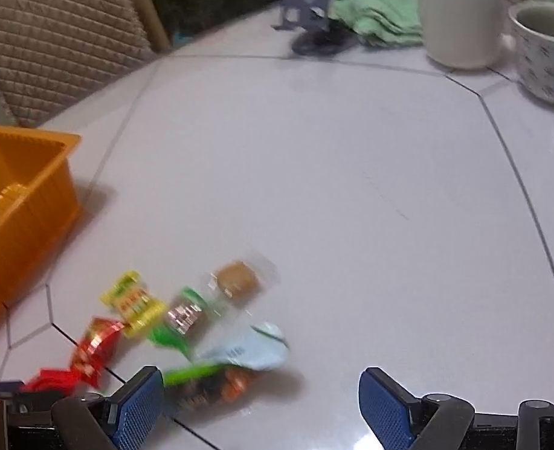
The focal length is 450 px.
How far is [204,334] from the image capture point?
26.5 cm

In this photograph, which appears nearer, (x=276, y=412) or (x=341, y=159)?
(x=276, y=412)

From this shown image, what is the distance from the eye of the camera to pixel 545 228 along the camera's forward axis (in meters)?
0.253

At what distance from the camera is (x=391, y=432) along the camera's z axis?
103mm

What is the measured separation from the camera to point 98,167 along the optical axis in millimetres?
440

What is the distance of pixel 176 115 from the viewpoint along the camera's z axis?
0.466 m

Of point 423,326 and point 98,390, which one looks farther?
point 98,390

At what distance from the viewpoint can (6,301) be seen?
0.338m

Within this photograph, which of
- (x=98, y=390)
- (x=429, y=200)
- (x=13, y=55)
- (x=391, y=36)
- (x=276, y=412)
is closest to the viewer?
(x=276, y=412)

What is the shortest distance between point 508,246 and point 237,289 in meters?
0.170

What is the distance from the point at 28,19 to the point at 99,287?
98.7 cm

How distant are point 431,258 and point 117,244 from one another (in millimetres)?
237

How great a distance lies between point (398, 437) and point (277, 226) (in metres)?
0.221

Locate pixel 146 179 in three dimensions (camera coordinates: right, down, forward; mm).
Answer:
(-118, -43, 398)

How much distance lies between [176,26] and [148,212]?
105.9 cm

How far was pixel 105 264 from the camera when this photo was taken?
1.091 ft

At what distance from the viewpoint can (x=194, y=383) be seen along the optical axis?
215 mm

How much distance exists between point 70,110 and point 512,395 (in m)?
0.610

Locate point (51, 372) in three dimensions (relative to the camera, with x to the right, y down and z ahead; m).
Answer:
(-0.144, 0.091, 0.249)

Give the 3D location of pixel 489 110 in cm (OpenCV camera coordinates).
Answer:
(17.9, -10.0, 34.3)

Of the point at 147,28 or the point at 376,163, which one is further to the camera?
the point at 147,28

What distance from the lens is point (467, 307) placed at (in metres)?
0.233

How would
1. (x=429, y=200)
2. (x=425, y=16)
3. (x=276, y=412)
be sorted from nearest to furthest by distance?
(x=276, y=412), (x=429, y=200), (x=425, y=16)
